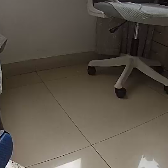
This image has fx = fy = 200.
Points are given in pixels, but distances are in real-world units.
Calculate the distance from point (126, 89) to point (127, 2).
516 millimeters.
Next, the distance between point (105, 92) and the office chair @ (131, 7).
499 millimeters.
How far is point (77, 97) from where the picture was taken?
1074 millimeters.
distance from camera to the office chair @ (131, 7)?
848 millimeters.
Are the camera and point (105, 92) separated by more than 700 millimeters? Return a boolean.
True
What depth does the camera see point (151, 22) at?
859 millimeters.
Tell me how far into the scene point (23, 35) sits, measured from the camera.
1191 millimeters.
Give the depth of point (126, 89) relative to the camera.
1162 millimeters.
